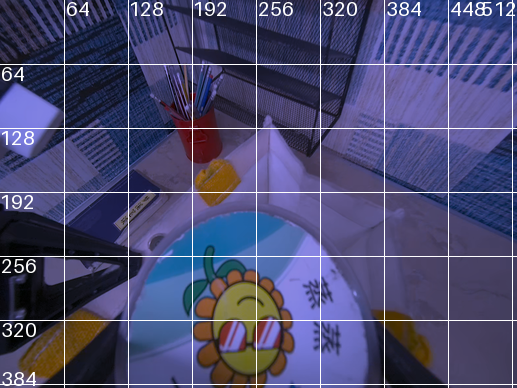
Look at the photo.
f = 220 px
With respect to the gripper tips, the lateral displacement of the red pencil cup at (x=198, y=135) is four inches to the left.
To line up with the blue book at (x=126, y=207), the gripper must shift left.
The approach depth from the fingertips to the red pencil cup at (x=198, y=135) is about sixteen inches.
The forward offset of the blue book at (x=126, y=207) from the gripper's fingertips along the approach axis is thirteen inches.
